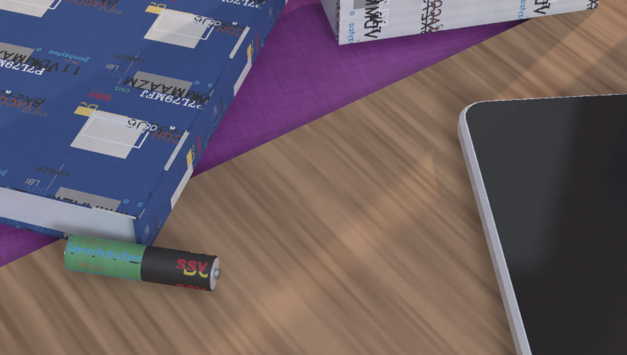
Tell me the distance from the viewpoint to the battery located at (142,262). approx. 0.329 m
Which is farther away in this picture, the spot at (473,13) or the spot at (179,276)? the spot at (473,13)
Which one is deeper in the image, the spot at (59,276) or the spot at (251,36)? the spot at (251,36)
